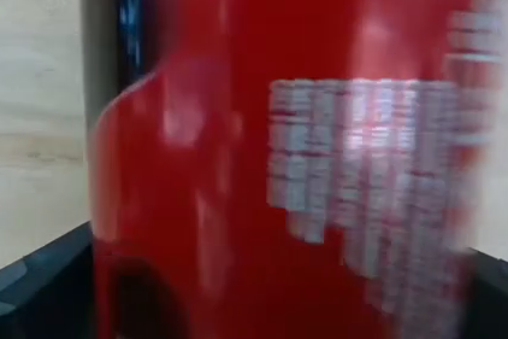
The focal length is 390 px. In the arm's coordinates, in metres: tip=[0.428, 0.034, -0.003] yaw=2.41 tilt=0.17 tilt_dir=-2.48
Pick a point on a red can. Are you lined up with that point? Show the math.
Red can: at (293, 58)
Where the gripper would land: (248, 226)
Gap right in the image ≈ -0.001 m
Gap up in the image ≈ 0.043 m
Image right, in the arm's axes = (cos(yaw), sin(yaw)) = (cos(2.41), sin(2.41)) = (-0.744, 0.668)
Image up, in the arm's axes = (-sin(yaw), cos(yaw)) = (-0.668, -0.744)
Move = gap right × image right + gap up × image up = -0.001 × (-0.744, 0.668) + 0.043 × (-0.668, -0.744) = (-0.028, -0.033) m
New position = tip + move = (0.428, 0.034) + (-0.028, -0.033) = (0.400, 0.001) m
Distance to move = √((-0.028)² + (-0.033)²) = 0.043 m
Lined up (within 0.02 m)? 0.043 ≥ 0.02, so no
